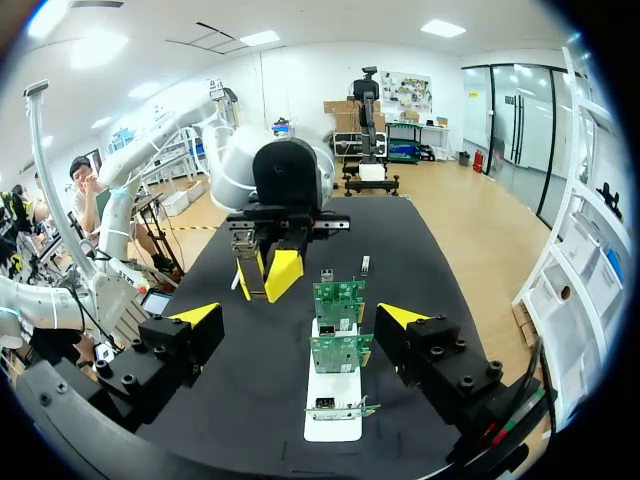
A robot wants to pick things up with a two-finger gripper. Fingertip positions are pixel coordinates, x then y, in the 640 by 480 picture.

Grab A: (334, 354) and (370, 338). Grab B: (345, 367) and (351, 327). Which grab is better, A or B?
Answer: B

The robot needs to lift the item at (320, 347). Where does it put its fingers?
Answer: [[301, 348], [377, 340]]

